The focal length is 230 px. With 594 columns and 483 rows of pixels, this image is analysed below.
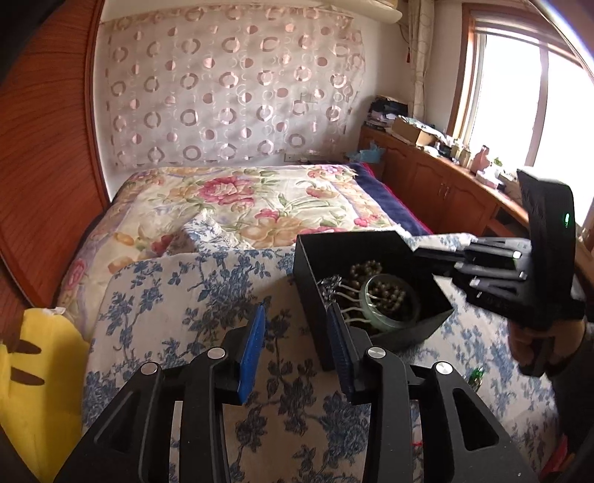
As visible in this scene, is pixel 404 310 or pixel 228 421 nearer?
pixel 228 421

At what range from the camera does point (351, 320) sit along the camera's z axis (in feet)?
0.677

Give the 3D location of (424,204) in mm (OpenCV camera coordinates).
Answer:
(946, -359, 1471)

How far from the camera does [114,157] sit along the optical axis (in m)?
1.409

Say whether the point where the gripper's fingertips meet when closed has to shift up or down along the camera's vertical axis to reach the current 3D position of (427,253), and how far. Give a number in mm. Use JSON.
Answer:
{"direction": "up", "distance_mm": 34}

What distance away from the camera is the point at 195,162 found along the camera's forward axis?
5.789 feet

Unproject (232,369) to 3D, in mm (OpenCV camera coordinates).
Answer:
(-22, 41, 70)

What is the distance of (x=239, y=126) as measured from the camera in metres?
1.694

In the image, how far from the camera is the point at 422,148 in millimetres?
1410

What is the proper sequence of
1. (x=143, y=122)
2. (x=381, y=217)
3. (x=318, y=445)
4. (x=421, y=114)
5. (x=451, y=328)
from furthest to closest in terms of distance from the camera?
(x=421, y=114) → (x=143, y=122) → (x=381, y=217) → (x=451, y=328) → (x=318, y=445)

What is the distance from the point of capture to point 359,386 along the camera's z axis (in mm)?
64

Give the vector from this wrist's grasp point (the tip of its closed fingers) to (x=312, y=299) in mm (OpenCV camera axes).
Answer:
(15, 7, 70)

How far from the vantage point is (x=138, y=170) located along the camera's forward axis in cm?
159.2

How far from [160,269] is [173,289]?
1.58 inches

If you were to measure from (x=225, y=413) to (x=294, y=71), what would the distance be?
2124 mm

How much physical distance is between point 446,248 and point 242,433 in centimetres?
41.3

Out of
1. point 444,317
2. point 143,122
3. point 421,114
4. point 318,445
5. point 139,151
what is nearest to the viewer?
point 318,445

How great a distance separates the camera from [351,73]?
1571mm

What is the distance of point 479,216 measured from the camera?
1.047 m

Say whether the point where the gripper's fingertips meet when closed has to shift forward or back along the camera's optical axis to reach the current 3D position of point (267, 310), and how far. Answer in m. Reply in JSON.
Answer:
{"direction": "forward", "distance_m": 0.098}

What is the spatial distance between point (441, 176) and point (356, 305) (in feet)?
4.994

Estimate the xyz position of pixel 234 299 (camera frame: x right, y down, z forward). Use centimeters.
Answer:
(-6.7, 5.0, 23.6)

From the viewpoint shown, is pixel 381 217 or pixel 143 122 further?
pixel 143 122

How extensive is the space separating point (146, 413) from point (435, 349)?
0.262 metres

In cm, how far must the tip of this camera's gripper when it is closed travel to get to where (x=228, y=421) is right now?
11.3

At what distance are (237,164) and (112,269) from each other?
1644 millimetres

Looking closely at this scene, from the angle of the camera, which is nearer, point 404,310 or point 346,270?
point 404,310
